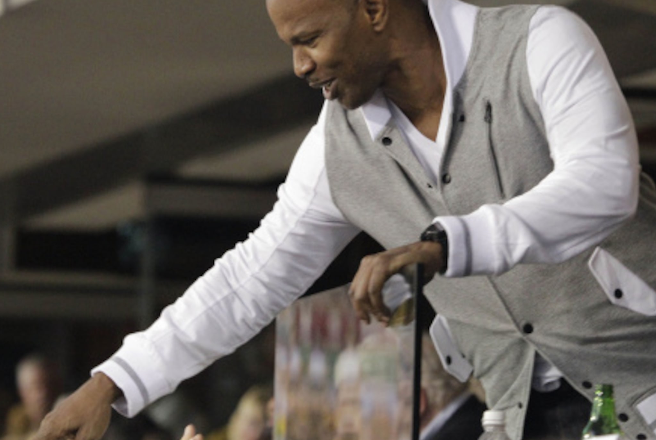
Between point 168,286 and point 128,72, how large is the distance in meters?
4.63

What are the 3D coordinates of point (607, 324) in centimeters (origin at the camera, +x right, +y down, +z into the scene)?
(43, 16, 546)

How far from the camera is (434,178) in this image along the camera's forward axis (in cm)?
560

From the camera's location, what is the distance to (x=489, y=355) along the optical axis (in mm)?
5778

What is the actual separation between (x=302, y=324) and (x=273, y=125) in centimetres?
1330

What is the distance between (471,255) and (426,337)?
0.45 m

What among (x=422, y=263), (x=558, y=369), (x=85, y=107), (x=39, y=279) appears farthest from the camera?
(x=39, y=279)

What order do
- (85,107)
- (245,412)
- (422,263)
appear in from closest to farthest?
(422,263), (245,412), (85,107)

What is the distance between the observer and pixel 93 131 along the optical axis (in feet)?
67.6

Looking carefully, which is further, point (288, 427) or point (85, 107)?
point (85, 107)

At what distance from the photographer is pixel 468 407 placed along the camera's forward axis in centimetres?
609

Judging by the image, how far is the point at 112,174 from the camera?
2310cm

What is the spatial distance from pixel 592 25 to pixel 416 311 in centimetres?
911

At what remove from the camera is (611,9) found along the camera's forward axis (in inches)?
525

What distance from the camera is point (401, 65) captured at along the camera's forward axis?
5533mm

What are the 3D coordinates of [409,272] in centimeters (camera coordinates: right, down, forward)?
(11, 7, 471)

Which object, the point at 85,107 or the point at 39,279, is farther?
the point at 39,279

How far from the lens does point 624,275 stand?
5.40m

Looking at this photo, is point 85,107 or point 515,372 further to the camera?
point 85,107

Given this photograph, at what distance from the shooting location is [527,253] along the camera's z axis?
4.74 m

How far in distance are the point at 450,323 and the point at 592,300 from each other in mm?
528

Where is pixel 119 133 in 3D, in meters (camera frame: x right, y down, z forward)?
(-1.23, -0.51, 20.72)

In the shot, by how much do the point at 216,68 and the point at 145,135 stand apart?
357 centimetres
